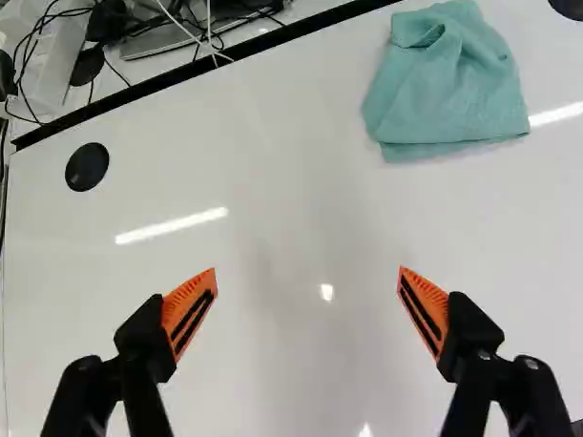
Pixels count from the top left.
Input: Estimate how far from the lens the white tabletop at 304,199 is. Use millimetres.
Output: 314
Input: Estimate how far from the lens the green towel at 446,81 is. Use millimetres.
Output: 271
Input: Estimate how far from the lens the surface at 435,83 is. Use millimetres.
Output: 271
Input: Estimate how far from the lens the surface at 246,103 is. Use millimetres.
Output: 368
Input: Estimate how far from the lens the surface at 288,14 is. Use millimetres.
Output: 385
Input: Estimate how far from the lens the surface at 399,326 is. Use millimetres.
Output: 255
